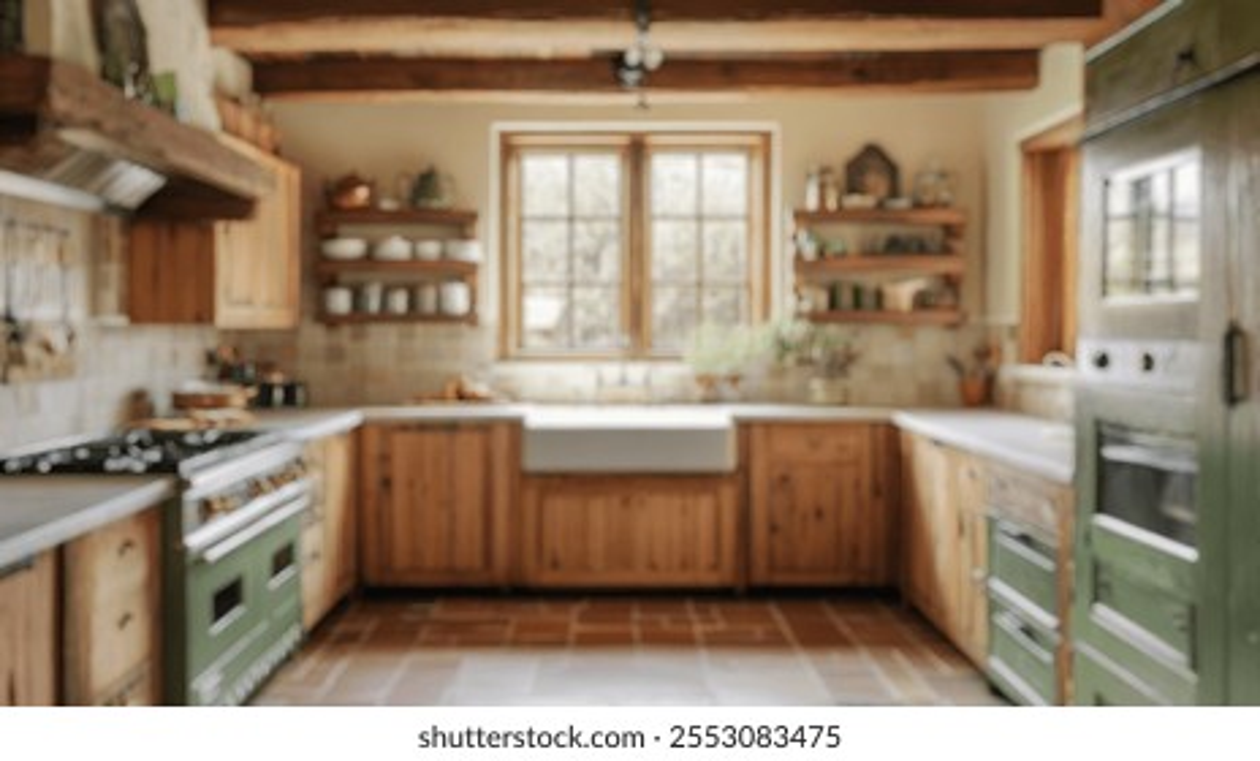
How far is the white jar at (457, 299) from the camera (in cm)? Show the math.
Edge pixels: (455, 281), (455, 317)
Physical size ≈ 17.1 cm
Apparent size = 317 - 281 = 36 px
Focal length ≈ 1210 px
Distance = focal length * physical size / apparent size = 1210 * 17.1 / 36 = 574.8 cm
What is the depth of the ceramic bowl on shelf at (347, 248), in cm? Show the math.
Edge pixels: (320, 248), (367, 248)
Physical size ≈ 21.8 cm
Apparent size = 367 - 320 = 47 px
Distance = focal length * physical size / apparent size = 1210 * 21.8 / 47 = 561.2 cm
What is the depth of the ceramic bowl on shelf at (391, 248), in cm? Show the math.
Edge pixels: (374, 249), (412, 249)
Physical size ≈ 17.9 cm
Apparent size = 412 - 374 = 38 px
Distance = focal length * physical size / apparent size = 1210 * 17.9 / 38 = 570.0 cm
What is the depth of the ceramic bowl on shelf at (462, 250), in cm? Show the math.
Edge pixels: (443, 250), (481, 250)
Physical size ≈ 17.8 cm
Apparent size = 481 - 443 = 38 px
Distance = focal length * physical size / apparent size = 1210 * 17.8 / 38 = 566.8 cm
